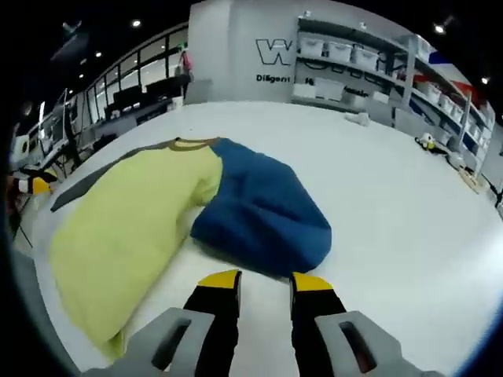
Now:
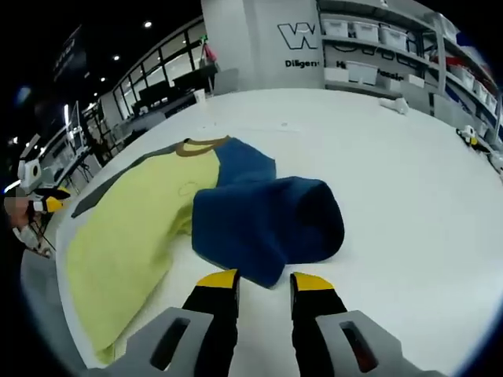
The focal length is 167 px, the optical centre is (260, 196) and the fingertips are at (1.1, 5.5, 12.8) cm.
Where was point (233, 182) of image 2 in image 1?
[234, 176]
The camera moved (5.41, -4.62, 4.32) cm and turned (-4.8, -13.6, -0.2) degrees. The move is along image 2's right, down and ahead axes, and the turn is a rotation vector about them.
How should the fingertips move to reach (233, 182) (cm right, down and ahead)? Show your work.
Same point in image 1: (234, 176)
Lens distortion: small
With the camera's turn undone = (234, 176) rotated by (4.8, 13.6, 0.2) degrees = (274, 162)
Disparity in x = 274 − 233 = 41 px
Pixels from centre = 274 − 260 = 14 px
Depth = (focal length × move right − pixels from centre × move ahead) / disparity = (167 × 5.41 − 14 × 4.32) / 41 = (903.47 − 60.48) / 41 = 842.99 / 41 = 20.6 cm
Right of the camera = (x − centre x) × depth / focal length = (233 − 260) × 20.6 / 167 = -3.3 cm
Down from the camera = (y − centre y) × depth / focal length = (182 − 196) × 20.6 / 167 = -1.7 cm
From the fingertips = (right, down, depth) − fingertips = (-3.3, -1.7, 20.6) − (1.1, 5.5, 12.8) = (-4.4, -7.2, 7.8) cm
Between the fingers? no
